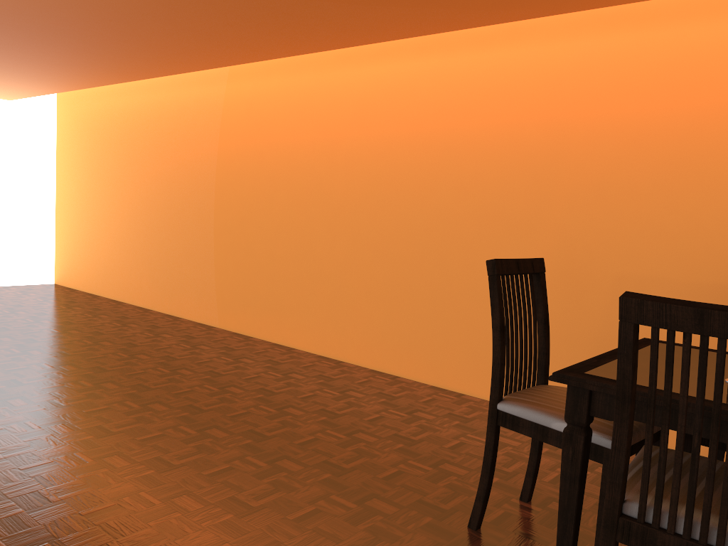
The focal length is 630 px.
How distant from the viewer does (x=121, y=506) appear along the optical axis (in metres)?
1.87

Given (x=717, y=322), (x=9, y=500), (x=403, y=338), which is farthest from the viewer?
(x=403, y=338)

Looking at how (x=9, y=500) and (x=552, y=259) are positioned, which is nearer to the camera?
(x=9, y=500)

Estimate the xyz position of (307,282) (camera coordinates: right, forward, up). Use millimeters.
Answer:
(-357, 3978, -61)

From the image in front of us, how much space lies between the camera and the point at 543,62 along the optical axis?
2.93 metres

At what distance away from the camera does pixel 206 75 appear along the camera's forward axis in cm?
457

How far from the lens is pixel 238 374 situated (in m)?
3.38

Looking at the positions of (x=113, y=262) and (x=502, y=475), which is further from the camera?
(x=113, y=262)

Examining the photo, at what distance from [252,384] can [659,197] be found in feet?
6.84

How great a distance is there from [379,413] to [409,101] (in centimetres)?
168

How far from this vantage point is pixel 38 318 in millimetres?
4516

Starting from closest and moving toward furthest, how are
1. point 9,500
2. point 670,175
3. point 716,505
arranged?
1. point 716,505
2. point 9,500
3. point 670,175

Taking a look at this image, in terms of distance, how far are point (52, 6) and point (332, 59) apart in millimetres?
1560

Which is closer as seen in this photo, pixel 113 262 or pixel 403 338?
pixel 403 338

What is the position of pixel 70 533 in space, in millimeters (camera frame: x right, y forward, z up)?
(-795, 1704, -704)

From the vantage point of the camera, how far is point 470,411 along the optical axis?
9.77 feet

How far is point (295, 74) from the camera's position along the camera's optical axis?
3.98m

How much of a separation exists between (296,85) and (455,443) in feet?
8.16

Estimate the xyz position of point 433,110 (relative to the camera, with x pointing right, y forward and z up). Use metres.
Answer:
(0.37, 3.32, 0.86)

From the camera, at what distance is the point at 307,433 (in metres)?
2.57

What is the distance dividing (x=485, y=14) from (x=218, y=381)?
2.13 metres

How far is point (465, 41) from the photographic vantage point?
319 cm

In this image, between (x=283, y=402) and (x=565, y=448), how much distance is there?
5.67 feet
